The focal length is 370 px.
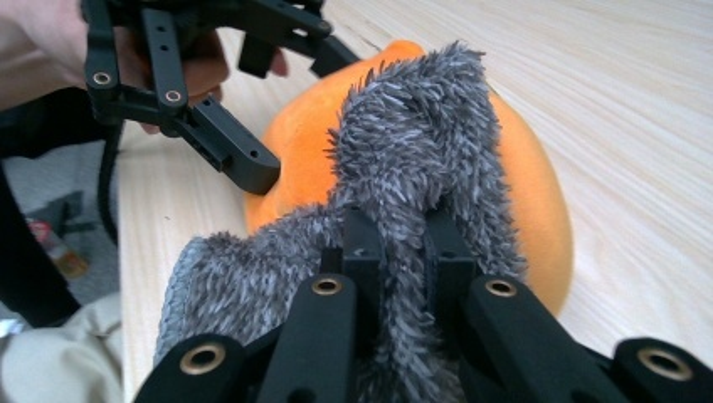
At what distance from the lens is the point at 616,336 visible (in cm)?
16.5

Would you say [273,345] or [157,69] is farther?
[157,69]

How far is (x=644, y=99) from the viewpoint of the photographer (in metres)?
0.278

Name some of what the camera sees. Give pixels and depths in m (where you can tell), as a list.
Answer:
- orange plush [532,202]
- grey fuzzy cloth [421,141]: 0.090 m

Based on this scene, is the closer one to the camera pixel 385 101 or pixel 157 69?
pixel 385 101

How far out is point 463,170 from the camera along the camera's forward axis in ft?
0.299

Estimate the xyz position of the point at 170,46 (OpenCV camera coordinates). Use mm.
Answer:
(-75, -63, 148)

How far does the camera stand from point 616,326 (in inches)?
6.61

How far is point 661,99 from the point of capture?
0.276 m

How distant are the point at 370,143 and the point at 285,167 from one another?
0.161ft

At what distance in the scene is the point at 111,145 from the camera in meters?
0.296

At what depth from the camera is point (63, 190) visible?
1.342m

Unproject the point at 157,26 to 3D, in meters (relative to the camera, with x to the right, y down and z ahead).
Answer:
(-0.083, -0.074, 0.152)

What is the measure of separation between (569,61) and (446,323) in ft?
1.118

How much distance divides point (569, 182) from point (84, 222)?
4.719ft

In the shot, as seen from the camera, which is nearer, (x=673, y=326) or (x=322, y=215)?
(x=322, y=215)

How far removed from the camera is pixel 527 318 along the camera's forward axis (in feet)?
0.199

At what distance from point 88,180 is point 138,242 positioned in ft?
4.699
